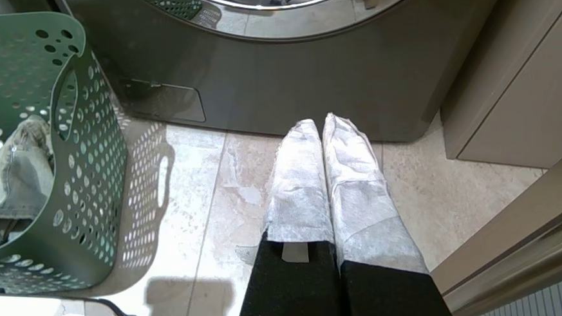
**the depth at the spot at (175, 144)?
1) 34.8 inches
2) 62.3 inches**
1

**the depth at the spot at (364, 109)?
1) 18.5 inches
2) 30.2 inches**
2

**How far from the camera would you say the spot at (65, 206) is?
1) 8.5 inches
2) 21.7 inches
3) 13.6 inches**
2

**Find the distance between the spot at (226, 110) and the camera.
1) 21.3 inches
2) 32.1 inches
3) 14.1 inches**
2

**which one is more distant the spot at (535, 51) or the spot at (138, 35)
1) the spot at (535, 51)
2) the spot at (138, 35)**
2

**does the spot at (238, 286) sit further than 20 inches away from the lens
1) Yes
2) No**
1

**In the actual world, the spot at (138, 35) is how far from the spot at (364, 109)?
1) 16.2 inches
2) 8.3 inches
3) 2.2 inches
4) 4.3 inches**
1

